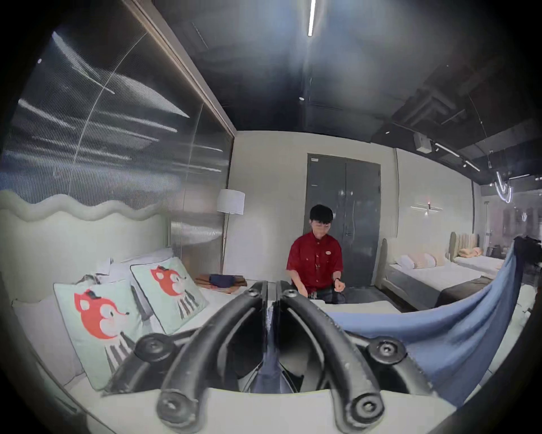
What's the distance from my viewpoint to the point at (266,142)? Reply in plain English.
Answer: The distance from the camera to the point at (266,142) is 2.77 m.
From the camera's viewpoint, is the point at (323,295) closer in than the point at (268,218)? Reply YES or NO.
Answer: YES
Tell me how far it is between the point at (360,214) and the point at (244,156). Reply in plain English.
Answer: As the crow flies, the point at (360,214) to the point at (244,156) is 2.35 m.
